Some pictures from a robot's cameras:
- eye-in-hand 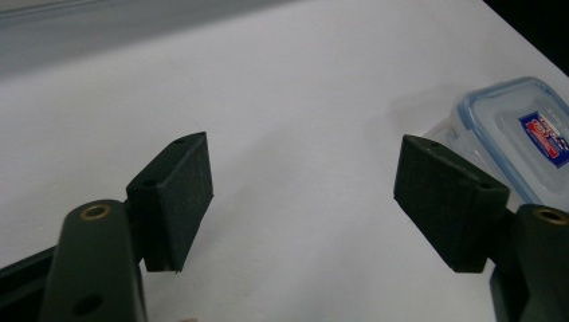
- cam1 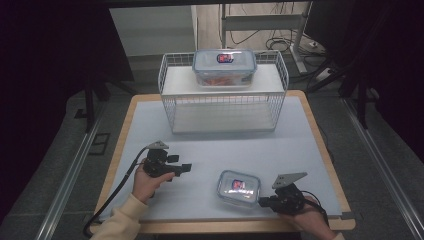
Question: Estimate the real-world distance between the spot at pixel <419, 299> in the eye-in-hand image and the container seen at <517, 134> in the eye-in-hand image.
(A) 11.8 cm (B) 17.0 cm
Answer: (A) 11.8 cm

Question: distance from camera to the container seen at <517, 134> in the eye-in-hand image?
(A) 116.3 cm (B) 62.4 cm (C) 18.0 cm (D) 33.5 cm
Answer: (C) 18.0 cm

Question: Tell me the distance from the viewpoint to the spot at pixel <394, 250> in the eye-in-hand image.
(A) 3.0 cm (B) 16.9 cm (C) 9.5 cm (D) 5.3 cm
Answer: (B) 16.9 cm

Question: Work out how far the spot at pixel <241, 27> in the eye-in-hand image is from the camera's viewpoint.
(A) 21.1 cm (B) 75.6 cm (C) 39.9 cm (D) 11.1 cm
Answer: (A) 21.1 cm

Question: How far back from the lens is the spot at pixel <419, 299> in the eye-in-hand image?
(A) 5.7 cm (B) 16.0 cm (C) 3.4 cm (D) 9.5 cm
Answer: (B) 16.0 cm

